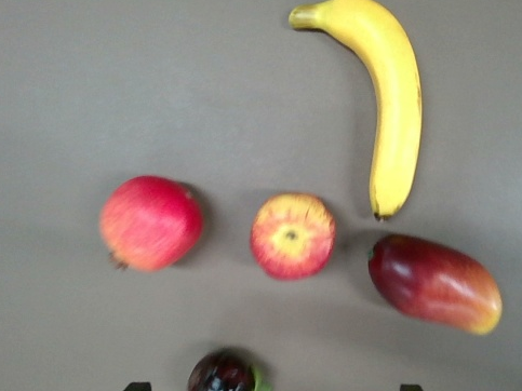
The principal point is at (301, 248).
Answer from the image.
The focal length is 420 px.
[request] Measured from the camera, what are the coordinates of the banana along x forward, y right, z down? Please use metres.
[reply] (0.328, 0.040, -0.182)
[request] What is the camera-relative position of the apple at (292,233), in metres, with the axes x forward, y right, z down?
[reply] (0.322, -0.007, -0.011)
